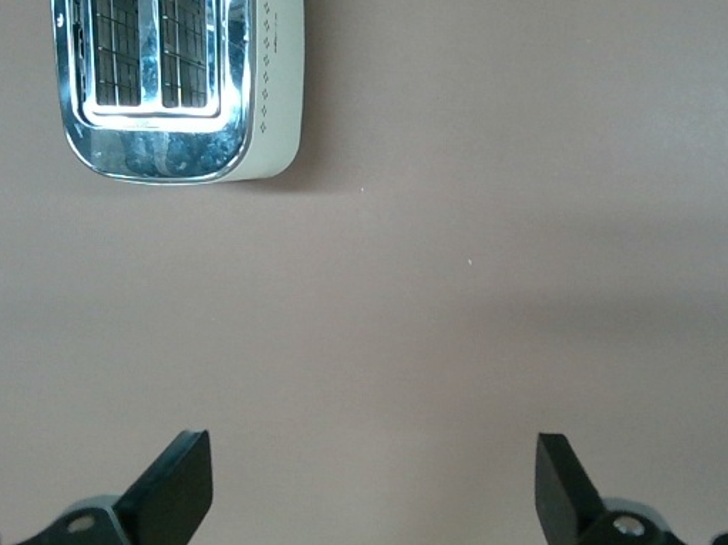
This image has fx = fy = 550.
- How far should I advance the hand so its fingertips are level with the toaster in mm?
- Something like 295 mm.
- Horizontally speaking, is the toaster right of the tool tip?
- No.
